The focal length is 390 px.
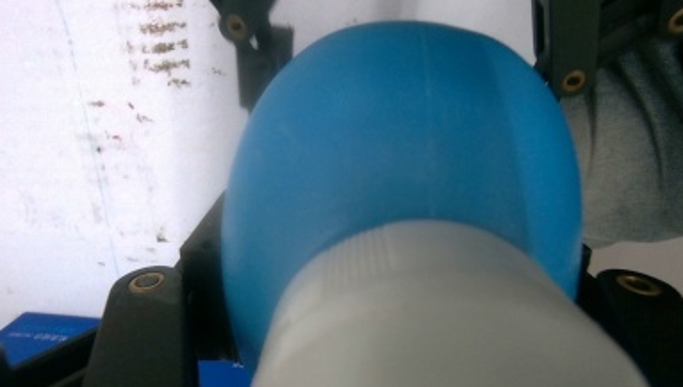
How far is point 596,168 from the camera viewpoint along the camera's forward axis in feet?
1.18

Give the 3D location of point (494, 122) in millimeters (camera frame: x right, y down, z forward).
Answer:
(32, -15, 82)

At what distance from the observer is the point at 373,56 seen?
8.6cm

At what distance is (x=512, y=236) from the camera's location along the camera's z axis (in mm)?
79

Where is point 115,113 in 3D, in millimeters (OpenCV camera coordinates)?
(-151, -54, 253)

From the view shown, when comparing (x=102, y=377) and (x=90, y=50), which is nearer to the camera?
(x=102, y=377)

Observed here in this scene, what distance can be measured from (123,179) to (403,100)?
0.25 meters

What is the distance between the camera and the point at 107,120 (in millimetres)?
255

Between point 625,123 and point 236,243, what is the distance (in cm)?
39.0

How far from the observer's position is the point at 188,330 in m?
0.07

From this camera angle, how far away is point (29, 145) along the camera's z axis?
26.3 centimetres

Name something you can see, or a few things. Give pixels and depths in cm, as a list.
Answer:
- ribbed white screw cap [448, 330]: 5.5 cm

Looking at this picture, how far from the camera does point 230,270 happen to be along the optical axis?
0.298ft

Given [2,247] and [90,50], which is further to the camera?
[2,247]

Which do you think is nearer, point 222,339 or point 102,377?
point 102,377

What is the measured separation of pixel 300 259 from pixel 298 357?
0.090ft

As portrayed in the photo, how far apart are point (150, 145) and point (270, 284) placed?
8.49 inches

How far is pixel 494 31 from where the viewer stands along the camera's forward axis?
0.23 m
